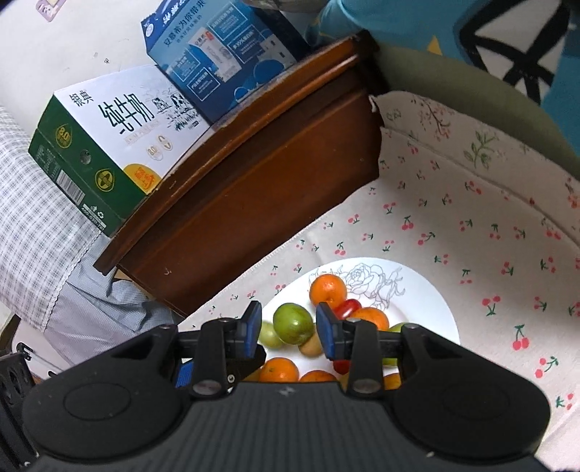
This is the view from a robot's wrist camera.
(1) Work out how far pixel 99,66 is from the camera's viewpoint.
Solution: ~48.1 centimeters
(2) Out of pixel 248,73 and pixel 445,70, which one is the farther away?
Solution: Pixel 248,73
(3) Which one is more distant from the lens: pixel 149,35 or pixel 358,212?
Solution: Pixel 149,35
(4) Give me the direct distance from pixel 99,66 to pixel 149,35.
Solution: ~26.0 centimeters
